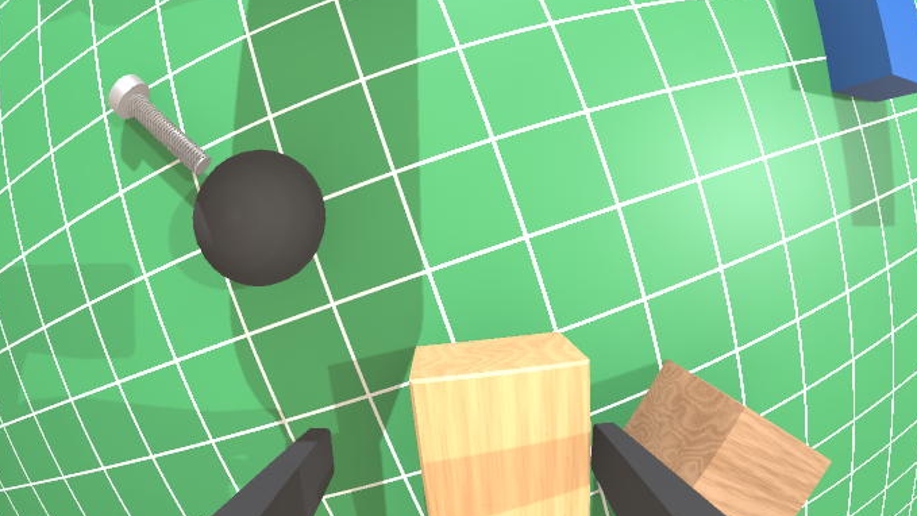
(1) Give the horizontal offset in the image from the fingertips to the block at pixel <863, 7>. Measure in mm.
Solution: 159 mm right
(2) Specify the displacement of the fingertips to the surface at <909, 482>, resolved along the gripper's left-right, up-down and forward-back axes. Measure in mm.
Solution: 275 mm right, 77 mm down and 41 mm forward
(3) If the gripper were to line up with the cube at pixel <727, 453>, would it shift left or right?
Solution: right
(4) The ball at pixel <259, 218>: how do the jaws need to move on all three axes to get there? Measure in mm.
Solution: 51 mm left, 66 mm up and 15 mm back
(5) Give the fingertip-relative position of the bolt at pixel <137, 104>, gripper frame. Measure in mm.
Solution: 113 mm left, 110 mm up and 8 mm forward
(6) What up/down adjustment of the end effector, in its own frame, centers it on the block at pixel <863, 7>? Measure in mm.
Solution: 158 mm up
